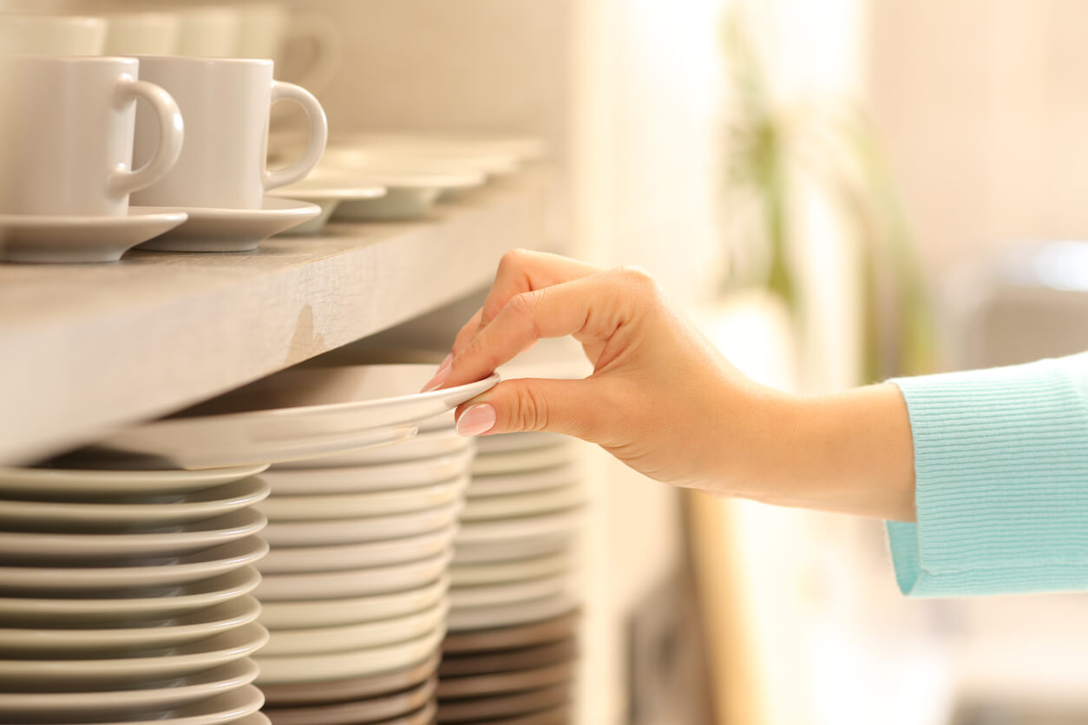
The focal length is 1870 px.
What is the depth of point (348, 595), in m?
1.054
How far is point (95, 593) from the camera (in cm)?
86.2
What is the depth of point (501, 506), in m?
1.319
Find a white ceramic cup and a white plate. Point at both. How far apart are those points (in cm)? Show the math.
White ceramic cup: pixel (223, 132), depth: about 93.2 cm
White plate: pixel (297, 417), depth: about 82.0 cm
Offset across the image: about 14.8 cm
Depth offset = 93.2 - 82.0 = 11.2 cm
Straight-line distance = sqrt(offset across the image^2 + depth offset^2) = sqrt(14.8^2 + 11.2^2) = 18.6 cm
